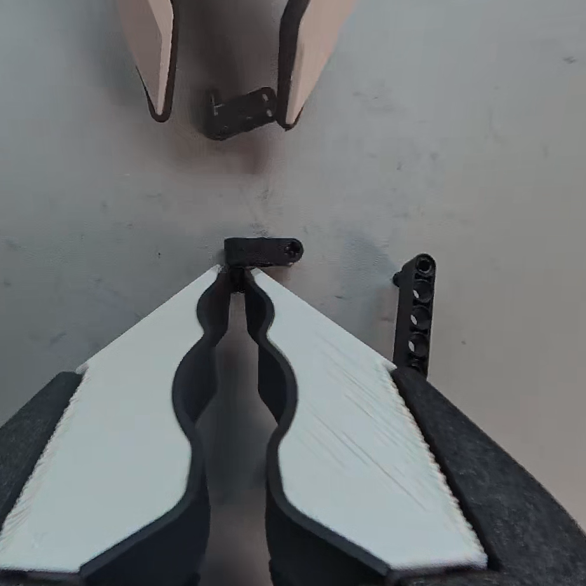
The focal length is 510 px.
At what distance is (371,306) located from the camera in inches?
6.59

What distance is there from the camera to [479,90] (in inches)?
7.92

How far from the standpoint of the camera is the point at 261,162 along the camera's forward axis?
0.169m

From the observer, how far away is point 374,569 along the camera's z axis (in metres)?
0.063

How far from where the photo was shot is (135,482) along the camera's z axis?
0.071 metres

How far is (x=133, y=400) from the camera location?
0.280 ft

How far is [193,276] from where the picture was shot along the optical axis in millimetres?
154

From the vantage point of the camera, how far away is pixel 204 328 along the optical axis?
0.343 ft

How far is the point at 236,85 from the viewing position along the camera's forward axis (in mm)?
174
